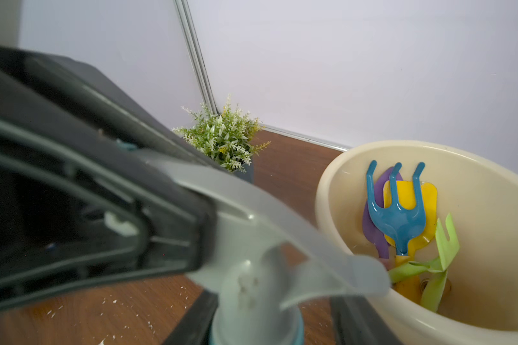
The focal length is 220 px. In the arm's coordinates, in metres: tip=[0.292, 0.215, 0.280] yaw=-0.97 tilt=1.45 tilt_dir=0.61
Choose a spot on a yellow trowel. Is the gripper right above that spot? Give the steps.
Yellow trowel: pixel (426, 202)
Spot straight below the gripper: (271, 284)
Error right in the image: about 0.192 m
Error up in the image: about 0.158 m
Image right, in the arm's axes = (cos(yaw), sin(yaw)) = (cos(-0.97), sin(-0.97)) = (0.565, -0.825)
Image up, in the arm's axes = (-sin(yaw), cos(yaw)) = (0.825, 0.565)
Move = error right * image right + error up * image up = 0.192 * (0.565, -0.825) + 0.158 * (0.825, 0.565) = (0.239, -0.069) m
Target = tip + move = (0.292, 0.215) + (0.239, -0.069) = (0.531, 0.146) m
Distance to move = sqrt(0.239^2 + (-0.069)^2) = 0.249 m
Lined up (within 0.02 m)? 0.249 >= 0.02, so no
